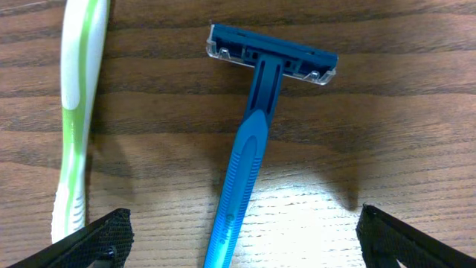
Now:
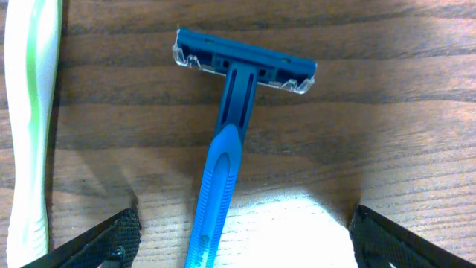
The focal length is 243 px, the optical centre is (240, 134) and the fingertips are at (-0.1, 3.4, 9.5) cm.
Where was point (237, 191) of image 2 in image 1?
[259, 176]
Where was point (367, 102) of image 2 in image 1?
[384, 94]
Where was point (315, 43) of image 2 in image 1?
[336, 38]
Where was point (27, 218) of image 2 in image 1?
[69, 196]
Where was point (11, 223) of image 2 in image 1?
[56, 200]
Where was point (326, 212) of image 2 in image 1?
[342, 199]
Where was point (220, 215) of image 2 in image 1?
[245, 195]
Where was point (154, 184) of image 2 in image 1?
[182, 168]
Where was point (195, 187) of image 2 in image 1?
[221, 171]
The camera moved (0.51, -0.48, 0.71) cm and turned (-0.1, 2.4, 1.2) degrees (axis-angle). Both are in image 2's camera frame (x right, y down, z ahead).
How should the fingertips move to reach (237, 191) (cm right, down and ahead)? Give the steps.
In image 1: (259, 176)
Lens distortion: small
Corrected for the turn = (259, 176) rotated by (0.1, -2.4, -1.2) degrees = (250, 175)
Disparity in y = 175 - 191 = -16 px
Pixels from centre = 175 - 134 = 41 px
Depth = (focal length * move down - pixels from centre * move ahead) / disparity = (243 * (-0.48) - 41 * 0.71) / (-16) = (-116.64 - 29.11) / (-16) = -145.75 / (-16) = 9.1 cm
Right of the camera = (x - centre x) * depth / focal length = (237 - 240) * 9.1 / 243 = -0.1 cm
Down from the camera = (y - centre y) * depth / focal length = (191 - 134) * 9.1 / 243 = 2.1 cm
Offset = (right, down, depth) - fingertips = (-0.1, 2.1, 9.1) - (-0.1, 3.4, 9.5) = (0.0, -1.3, -0.4) cm
Is that point where the fingertips would close? maybe
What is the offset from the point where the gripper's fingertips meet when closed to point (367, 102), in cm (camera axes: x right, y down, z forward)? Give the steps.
In image 1: (384, 94)
Lens distortion: small
Corrected for the turn = (384, 94) rotated by (0.1, -2.4, -1.2) degrees = (370, 92)
Disparity in y = 92 - 102 = -10 px
Pixels from centre = 92 - 134 = -42 px
Depth = (focal length * move down - pixels from centre * move ahead) / disparity = (243 * (-0.48) - (-42) * 0.71) / (-10) = (-116.64 - (-29.82)) / (-10) = -86.82 / (-10) = 8.7 cm
Right of the camera = (x - centre x) * depth / focal length = (367 - 240) * 8.7 / 243 = 4.5 cm
Down from the camera = (y - centre y) * depth / focal length = (102 - 134) * 8.7 / 243 = -1.1 cm
Offset = (right, down, depth) - fingertips = (4.5, -1.1, 8.7) - (-0.1, 3.4, 9.5) = (4.6, -4.5, -0.8) cm
Is that point where the fingertips would close? no
